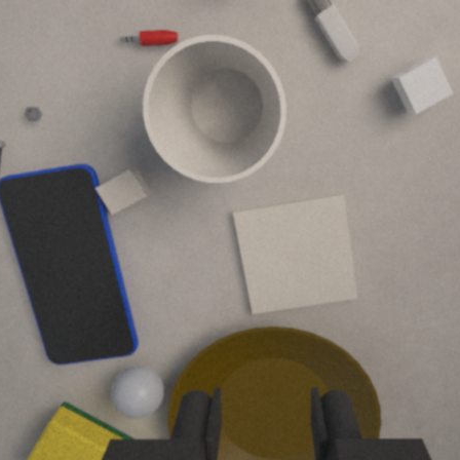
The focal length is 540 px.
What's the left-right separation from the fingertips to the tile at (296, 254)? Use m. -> right 0.02 m
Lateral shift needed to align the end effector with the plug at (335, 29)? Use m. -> right 0.04 m
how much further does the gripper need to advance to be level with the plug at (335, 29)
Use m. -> 0.25 m
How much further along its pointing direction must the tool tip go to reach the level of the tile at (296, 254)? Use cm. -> 25 cm
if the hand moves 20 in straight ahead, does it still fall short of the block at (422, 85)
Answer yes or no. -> no
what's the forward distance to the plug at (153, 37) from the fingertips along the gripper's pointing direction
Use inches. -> 10 in
